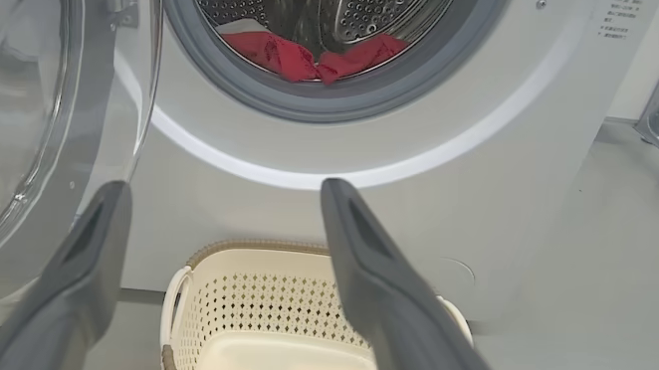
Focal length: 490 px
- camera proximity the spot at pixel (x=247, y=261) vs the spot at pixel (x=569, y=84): the spot at pixel (x=569, y=84)
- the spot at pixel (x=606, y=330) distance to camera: 749 millimetres
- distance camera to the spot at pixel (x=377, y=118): 497 millimetres
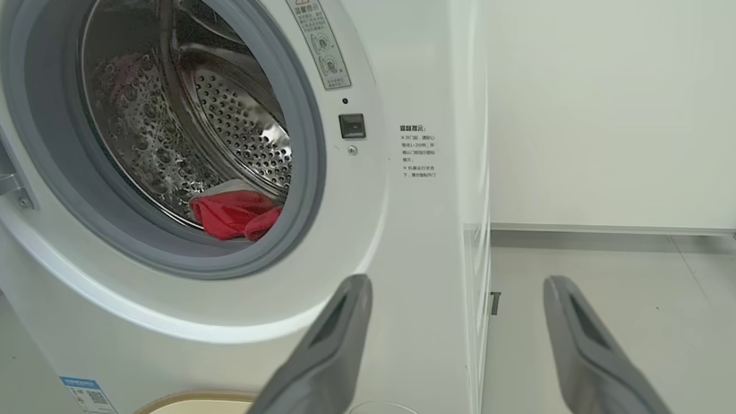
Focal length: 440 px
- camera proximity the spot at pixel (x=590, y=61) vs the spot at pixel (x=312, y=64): the spot at pixel (x=312, y=64)
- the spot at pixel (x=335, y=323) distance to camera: 87 millimetres
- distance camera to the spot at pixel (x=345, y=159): 386 millimetres
